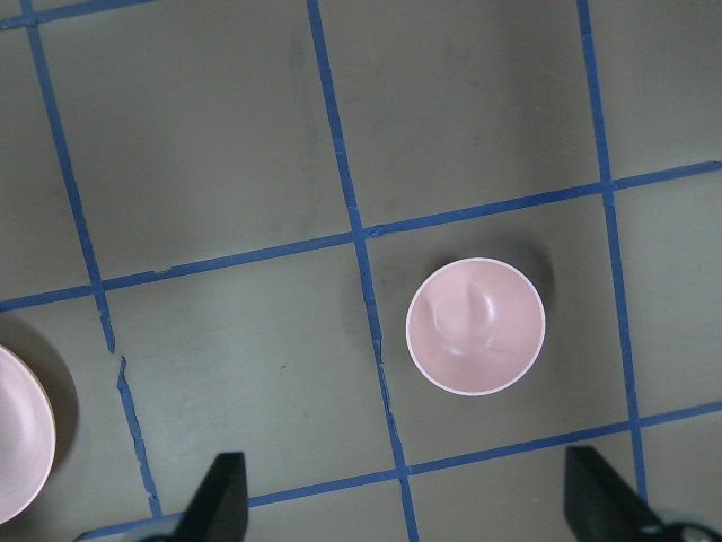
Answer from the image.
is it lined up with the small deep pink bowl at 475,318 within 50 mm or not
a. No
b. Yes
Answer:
a. No
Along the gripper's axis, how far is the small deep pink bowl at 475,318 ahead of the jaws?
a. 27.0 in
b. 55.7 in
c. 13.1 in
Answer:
c. 13.1 in
